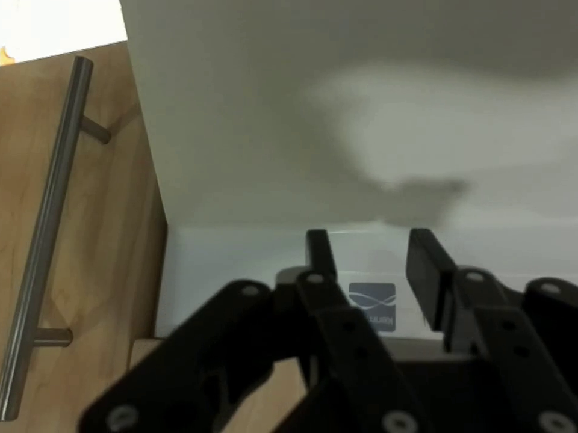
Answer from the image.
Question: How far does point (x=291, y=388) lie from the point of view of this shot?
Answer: around 22.0 cm

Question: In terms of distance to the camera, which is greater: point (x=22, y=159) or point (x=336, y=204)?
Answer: point (x=22, y=159)

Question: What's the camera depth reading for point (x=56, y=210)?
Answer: around 25.6 cm

